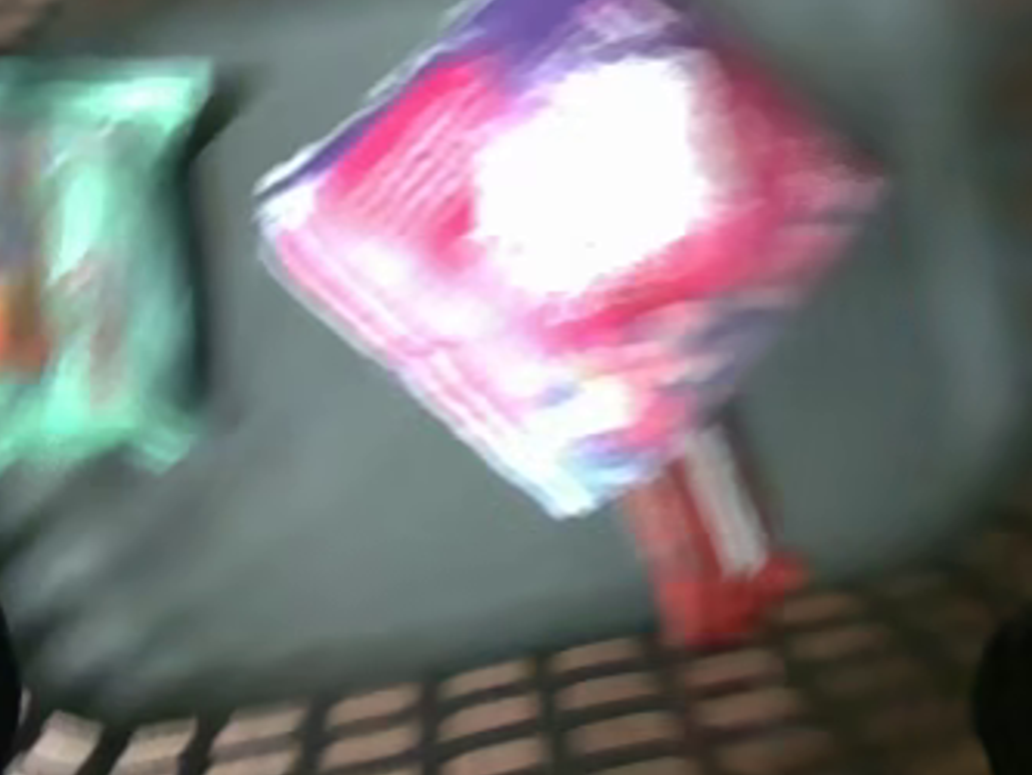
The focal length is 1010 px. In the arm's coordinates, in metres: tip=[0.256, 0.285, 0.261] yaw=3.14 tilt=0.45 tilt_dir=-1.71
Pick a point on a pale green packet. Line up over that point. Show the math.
Pale green packet: pixel (103, 113)
Spot straight below the gripper: (442, 392)
Offset right in the image: about -0.103 m
Offset up in the image: about 0.087 m
Image right, in the arm's axes = (cos(yaw), sin(yaw)) = (cos(3.14), sin(3.14)) = (-1.000, 0.002)
Image up, in the arm's axes = (-sin(yaw), cos(yaw)) = (-0.002, -1.000)
Move = offset right * image right + offset up * image up = -0.103 * (-1.000, 0.002) + 0.087 * (-0.002, -1.000) = (0.103, -0.087) m
New position = tip + move = (0.256, 0.285) + (0.103, -0.087) = (0.359, 0.198) m
Distance to move = sqrt(0.103^2 + (-0.087)^2) = 0.135 m
Lined up already (within 0.02 m)? 0.135 >= 0.02, so no
